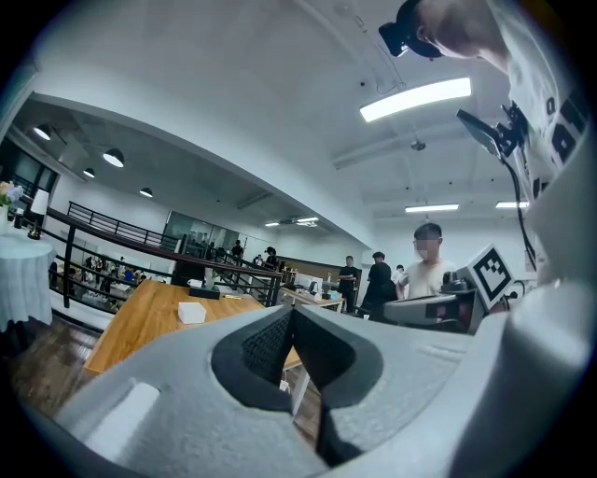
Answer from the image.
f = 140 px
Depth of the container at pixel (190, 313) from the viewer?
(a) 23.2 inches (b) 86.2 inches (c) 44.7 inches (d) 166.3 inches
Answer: a
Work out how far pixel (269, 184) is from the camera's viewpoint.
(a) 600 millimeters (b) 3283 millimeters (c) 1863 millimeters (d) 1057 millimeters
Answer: c
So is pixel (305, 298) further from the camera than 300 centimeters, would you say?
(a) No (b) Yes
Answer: a
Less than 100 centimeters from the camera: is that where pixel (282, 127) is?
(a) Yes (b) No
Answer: b
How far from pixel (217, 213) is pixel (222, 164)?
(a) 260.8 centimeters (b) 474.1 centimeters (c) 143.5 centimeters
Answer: b
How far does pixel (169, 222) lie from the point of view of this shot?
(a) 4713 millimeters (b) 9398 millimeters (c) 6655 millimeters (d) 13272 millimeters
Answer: a
